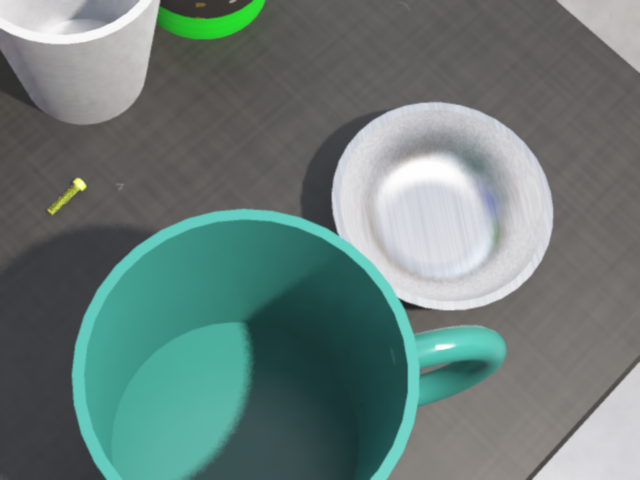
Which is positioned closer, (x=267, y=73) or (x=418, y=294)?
(x=418, y=294)

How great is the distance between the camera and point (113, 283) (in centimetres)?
29.9

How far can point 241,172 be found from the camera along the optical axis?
0.426 metres

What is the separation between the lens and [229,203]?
16.57 inches

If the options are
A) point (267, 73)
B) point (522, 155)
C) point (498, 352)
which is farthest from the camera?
point (267, 73)

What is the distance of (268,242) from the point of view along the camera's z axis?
1.066 ft

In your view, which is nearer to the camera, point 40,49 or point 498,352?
point 498,352

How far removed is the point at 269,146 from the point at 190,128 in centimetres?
3.1

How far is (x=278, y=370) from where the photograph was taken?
396 millimetres

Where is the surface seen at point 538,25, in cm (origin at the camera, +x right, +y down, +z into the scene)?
(8.9, -8.7, 46.2)

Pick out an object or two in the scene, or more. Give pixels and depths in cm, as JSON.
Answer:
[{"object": "bowl", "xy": [444, 205], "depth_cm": 42.5}]

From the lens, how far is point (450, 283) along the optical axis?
412 millimetres

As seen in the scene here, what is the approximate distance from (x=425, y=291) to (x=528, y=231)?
44mm

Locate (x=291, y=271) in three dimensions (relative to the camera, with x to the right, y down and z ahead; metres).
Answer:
(-0.009, 0.010, 0.343)

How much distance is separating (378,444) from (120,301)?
3.45 inches

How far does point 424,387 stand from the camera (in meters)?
0.371

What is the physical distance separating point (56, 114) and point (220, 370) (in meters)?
0.114

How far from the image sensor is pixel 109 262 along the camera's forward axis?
0.408 m
